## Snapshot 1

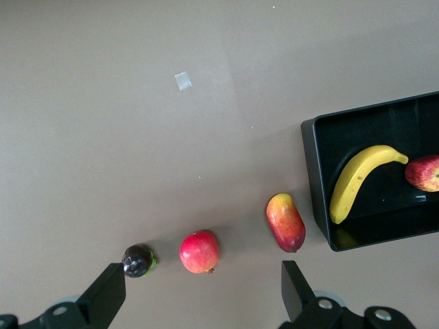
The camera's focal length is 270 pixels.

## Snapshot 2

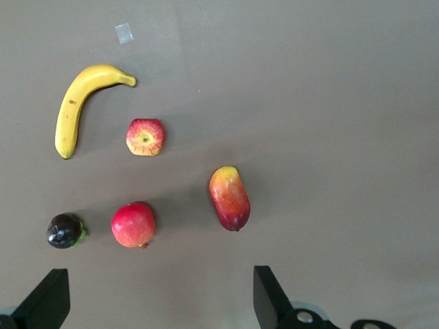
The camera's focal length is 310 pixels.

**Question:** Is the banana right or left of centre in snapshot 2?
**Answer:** left

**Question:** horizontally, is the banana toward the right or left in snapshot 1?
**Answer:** right

